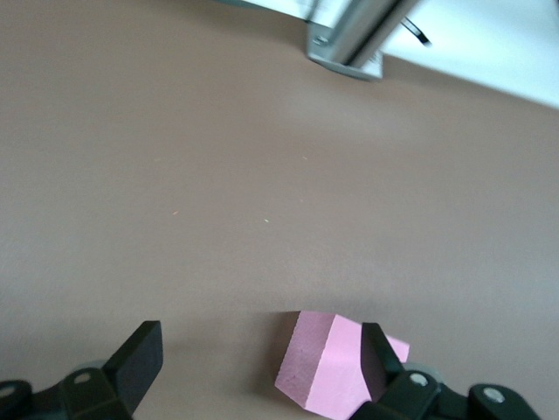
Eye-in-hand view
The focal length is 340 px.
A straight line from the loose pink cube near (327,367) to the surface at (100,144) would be 23cm long.
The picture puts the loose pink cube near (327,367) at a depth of 21cm.
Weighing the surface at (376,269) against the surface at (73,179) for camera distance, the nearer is the surface at (73,179).
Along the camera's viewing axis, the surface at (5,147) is 23cm out.
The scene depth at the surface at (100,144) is 25cm.
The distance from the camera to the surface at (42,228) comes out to 23cm.
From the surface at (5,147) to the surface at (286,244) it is 21cm.
